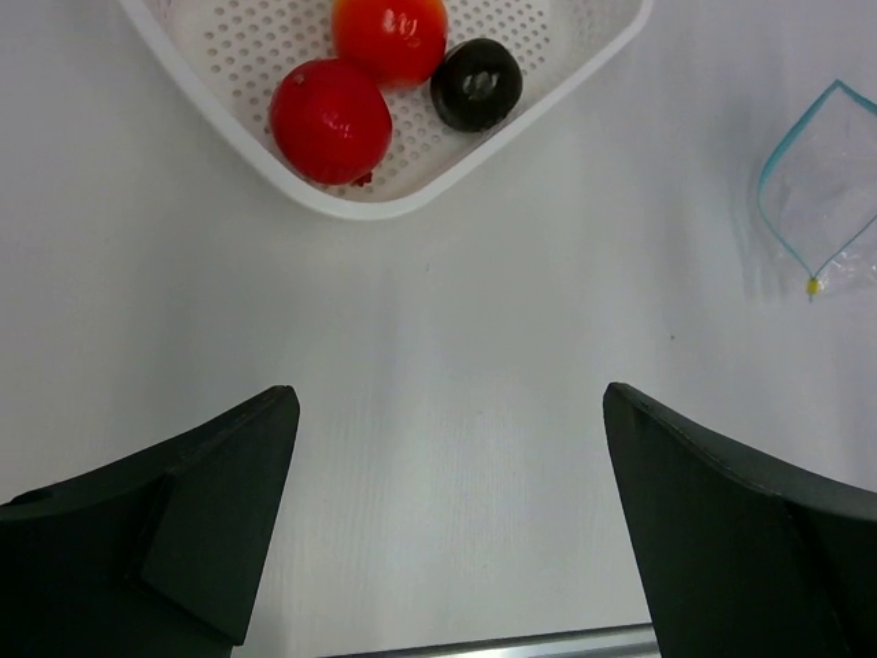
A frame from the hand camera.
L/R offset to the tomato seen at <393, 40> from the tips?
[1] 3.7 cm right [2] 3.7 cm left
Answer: [2] 3.7 cm left
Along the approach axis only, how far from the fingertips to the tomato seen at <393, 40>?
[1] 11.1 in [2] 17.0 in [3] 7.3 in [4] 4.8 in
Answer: [1] 11.1 in
